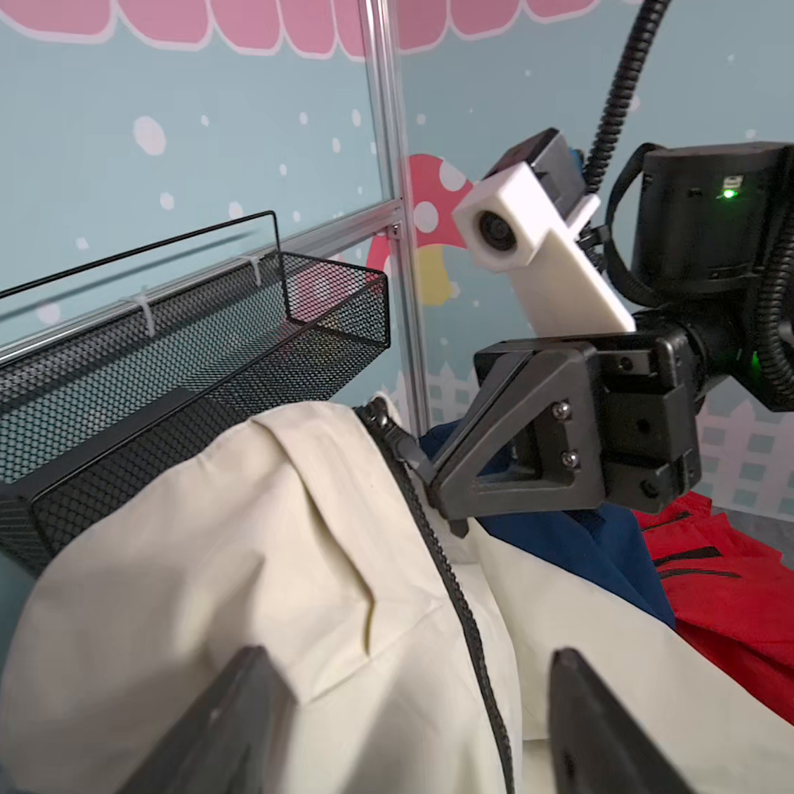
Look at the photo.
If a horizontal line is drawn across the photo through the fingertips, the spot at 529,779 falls below it.
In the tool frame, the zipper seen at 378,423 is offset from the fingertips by 0.4 inches to the left, 0.2 inches up and 3.6 inches forward.
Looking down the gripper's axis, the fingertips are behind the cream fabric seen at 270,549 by 1.2 inches.
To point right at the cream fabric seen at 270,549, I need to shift 1.4 inches to the left and 0.1 inches up.
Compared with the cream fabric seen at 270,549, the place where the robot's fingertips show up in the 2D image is lower.
